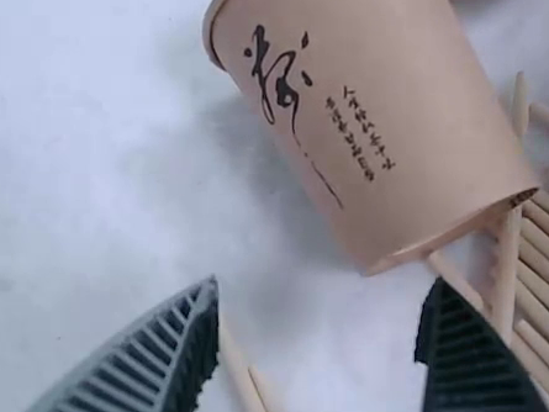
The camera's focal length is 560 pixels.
[request] Give me the depth of the fallen cup at 371,96.
[a] 6.5 centimetres
[b] 12.7 centimetres
[reply] b
[request] Pixel 78,100 or pixel 412,181: which one is farther away from the camera?
[a] pixel 78,100
[b] pixel 412,181
[reply] a
[request] Quick one: depth of pixel 285,42?
[a] 22.2 centimetres
[b] 37.2 centimetres
[c] 7.9 centimetres
[d] 13.3 centimetres
[reply] d
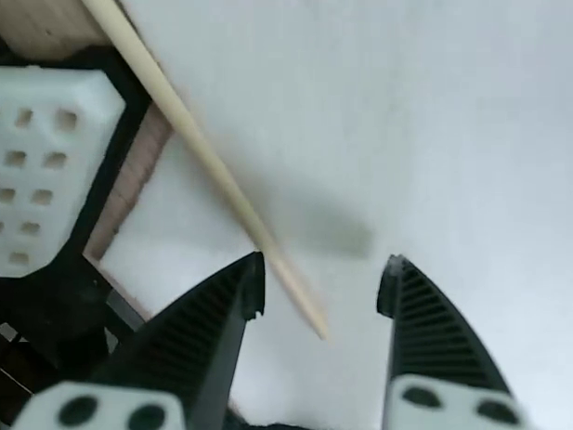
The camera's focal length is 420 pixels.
[request] Give me the depth of pixel 325,327.
[a] 10.9 centimetres
[b] 15.8 centimetres
[reply] b
[request] Quick one: depth of pixel 90,81?
[a] 10.5 centimetres
[b] 4.8 centimetres
[reply] a
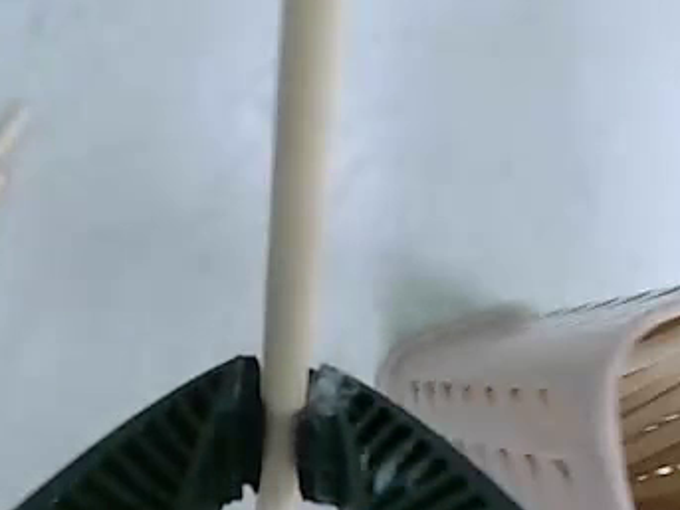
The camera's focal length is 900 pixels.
[request] Give me the depth of the cream perforated plastic basket at 548,399.
[a] 19.2 centimetres
[b] 10.0 centimetres
[c] 36.8 centimetres
[reply] a
[request] Quick one: depth of pixel 532,26?
[a] 37.5 centimetres
[b] 20.2 centimetres
[reply] a
